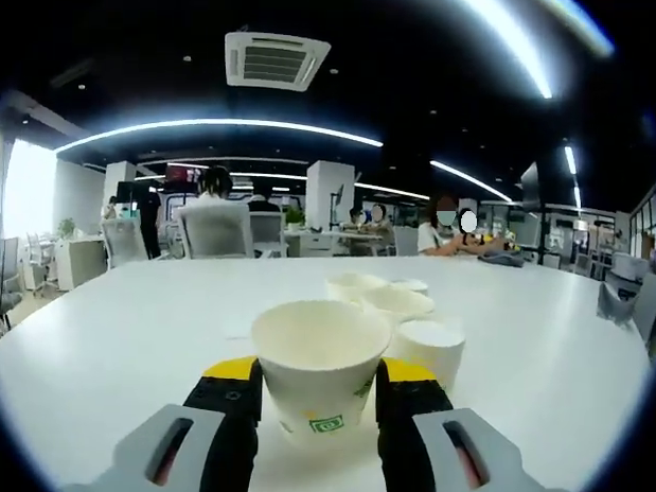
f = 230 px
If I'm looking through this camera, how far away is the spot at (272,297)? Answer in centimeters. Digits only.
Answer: 44.2
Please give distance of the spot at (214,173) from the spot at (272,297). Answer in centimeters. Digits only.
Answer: 98.6
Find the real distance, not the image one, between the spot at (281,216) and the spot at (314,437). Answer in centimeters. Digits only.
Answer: 190.2
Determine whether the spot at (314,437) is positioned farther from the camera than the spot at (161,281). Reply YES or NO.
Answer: NO
